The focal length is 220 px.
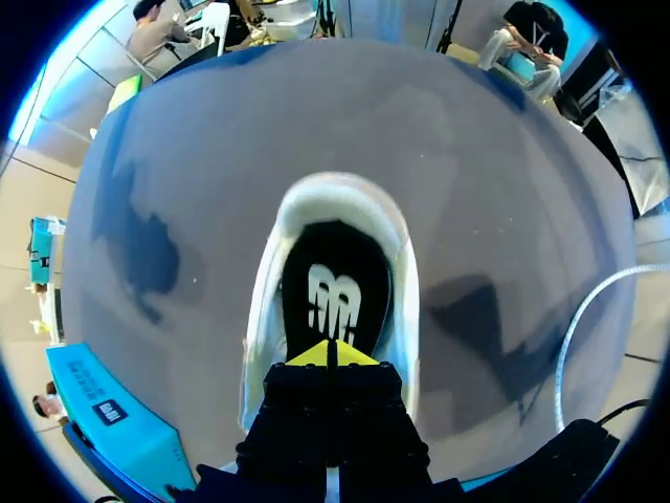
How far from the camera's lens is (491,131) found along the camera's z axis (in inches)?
7.40

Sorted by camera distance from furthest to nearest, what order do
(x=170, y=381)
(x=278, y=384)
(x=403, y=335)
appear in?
(x=170, y=381), (x=403, y=335), (x=278, y=384)

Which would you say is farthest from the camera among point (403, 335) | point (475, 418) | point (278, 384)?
point (475, 418)

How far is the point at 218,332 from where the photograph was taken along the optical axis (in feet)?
0.638

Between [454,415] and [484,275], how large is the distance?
0.152 m

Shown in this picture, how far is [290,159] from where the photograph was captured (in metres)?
0.204

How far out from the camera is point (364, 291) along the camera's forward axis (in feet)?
0.367

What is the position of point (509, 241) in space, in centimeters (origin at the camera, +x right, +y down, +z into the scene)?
(18.2, -1.6, 17.6)

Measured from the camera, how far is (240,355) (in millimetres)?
190

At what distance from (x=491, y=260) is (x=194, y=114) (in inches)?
16.68

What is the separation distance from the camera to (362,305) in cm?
11.5

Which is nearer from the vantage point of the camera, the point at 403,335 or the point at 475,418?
the point at 403,335

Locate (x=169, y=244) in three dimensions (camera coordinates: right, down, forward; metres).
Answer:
(-0.195, -0.014, 0.210)

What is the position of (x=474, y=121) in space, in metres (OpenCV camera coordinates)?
(0.173, -0.166, 0.191)

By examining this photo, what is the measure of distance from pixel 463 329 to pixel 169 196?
0.363 m

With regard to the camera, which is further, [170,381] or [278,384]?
[170,381]

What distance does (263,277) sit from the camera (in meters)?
0.109

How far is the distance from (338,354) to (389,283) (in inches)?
1.67

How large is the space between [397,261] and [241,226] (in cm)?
16.1

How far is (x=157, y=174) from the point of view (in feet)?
0.739

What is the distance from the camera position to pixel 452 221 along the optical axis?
184 millimetres

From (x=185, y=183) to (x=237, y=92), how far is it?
0.487 feet

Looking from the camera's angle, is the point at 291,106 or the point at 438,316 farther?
the point at 291,106
